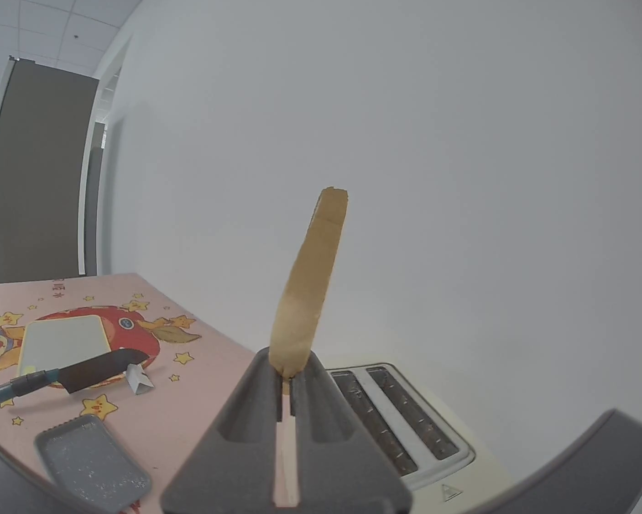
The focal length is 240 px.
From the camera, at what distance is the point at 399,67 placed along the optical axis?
0.31 meters

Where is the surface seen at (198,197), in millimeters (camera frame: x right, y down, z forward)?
(-329, -157, 570)

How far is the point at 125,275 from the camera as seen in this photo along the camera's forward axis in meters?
0.78

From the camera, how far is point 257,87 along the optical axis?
447mm

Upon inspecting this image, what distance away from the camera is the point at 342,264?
0.39m

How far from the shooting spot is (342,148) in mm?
377

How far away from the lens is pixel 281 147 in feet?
1.42

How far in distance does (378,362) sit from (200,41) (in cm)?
103.9

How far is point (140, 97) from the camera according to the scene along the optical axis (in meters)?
0.79

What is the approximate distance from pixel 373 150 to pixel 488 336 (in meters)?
0.32

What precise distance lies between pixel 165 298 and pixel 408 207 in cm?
75.2

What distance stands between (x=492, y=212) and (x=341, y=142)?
25.7cm

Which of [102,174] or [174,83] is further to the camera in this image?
[102,174]

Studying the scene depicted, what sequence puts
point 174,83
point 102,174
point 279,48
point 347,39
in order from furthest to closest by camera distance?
point 102,174 → point 174,83 → point 279,48 → point 347,39

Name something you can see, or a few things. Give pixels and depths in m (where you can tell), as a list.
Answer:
- toaster (399,427): 0.180 m
- bread (309,285)

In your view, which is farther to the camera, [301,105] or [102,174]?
[102,174]

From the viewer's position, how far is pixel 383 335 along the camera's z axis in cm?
37.0

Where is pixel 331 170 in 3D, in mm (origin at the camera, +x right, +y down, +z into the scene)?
(21, -147, 389)
